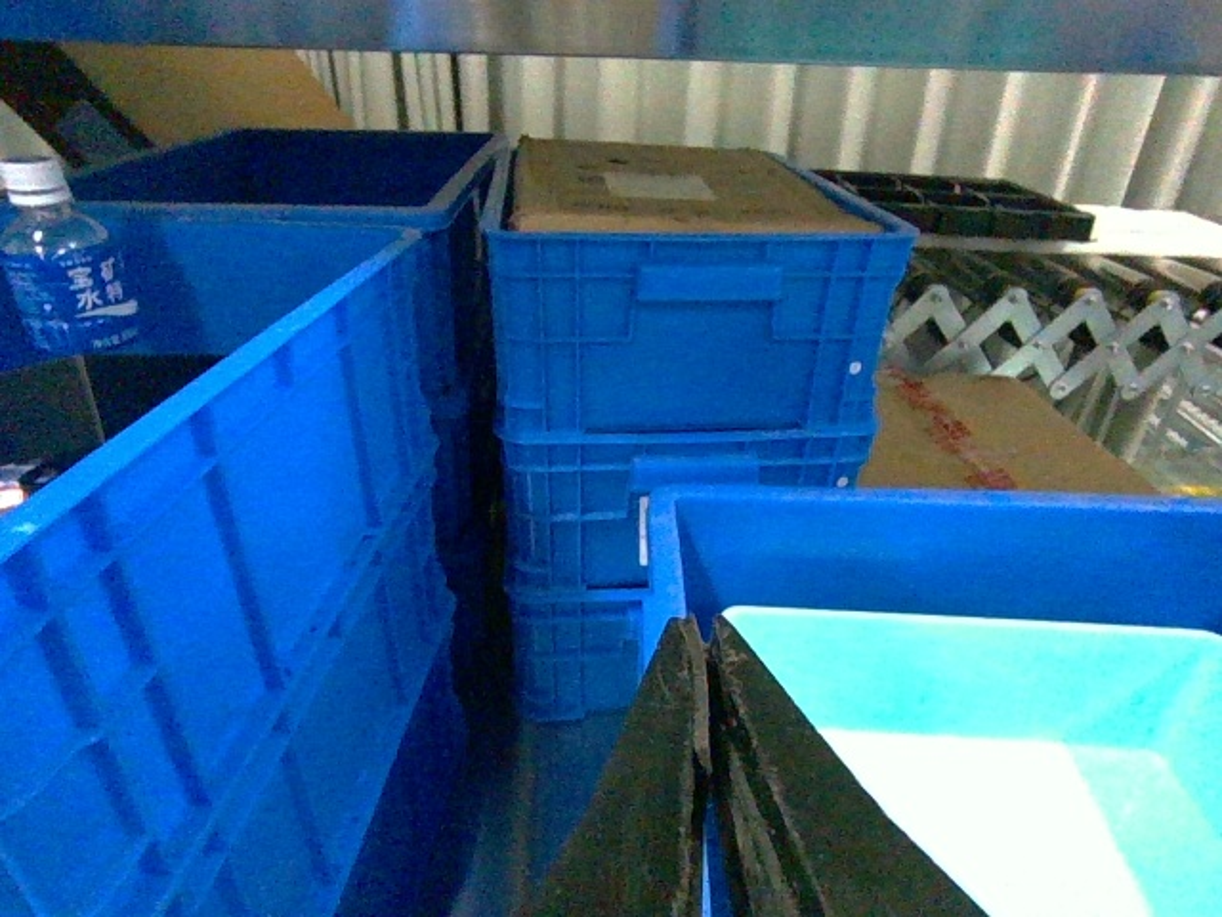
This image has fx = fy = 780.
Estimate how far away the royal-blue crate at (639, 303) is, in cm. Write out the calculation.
Actual size ≈ 29.7 cm
Opposite edges: (493, 303), (888, 303)
Size in the image = 888 − 493 = 395 px
Depth = focal length × actual size ÷ size in the image = 780 × 29.7 ÷ 395 = 58.6 cm
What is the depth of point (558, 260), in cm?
54.1
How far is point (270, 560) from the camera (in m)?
0.349
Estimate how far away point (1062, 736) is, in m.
0.525
